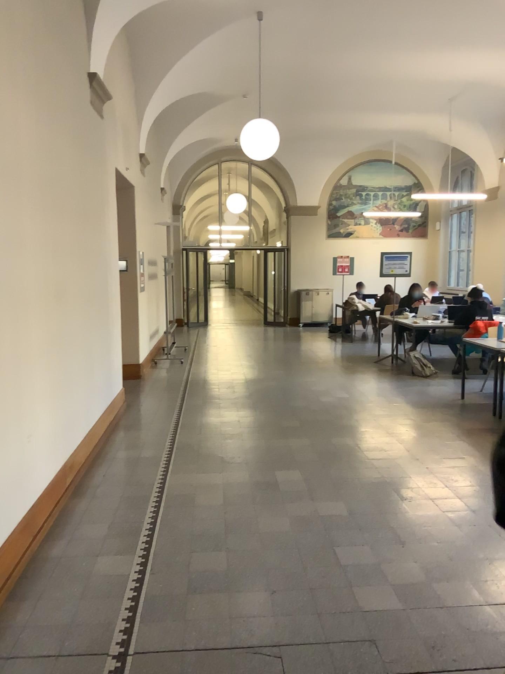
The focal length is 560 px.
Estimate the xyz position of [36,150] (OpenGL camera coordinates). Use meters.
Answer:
(-1.25, 1.05, -3.26)

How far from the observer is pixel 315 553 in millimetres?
3039

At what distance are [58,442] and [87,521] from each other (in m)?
0.55

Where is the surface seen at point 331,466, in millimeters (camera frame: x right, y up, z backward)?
(623, -1062, -4355)

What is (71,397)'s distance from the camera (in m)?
4.01

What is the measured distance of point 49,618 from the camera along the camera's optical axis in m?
2.46

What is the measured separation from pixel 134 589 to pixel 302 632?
841 millimetres

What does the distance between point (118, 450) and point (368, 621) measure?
2823 millimetres

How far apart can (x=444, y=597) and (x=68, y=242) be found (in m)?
3.21

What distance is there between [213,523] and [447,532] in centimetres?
139

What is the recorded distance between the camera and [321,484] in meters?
4.00

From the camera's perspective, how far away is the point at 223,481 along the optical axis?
13.3ft

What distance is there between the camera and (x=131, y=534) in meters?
3.26

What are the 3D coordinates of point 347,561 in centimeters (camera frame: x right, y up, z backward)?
(51, -122, -296)

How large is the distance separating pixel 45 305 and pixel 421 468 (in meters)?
2.94

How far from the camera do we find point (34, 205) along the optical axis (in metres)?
3.19

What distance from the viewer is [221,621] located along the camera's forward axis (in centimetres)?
246

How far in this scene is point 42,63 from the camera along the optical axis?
11.3 feet
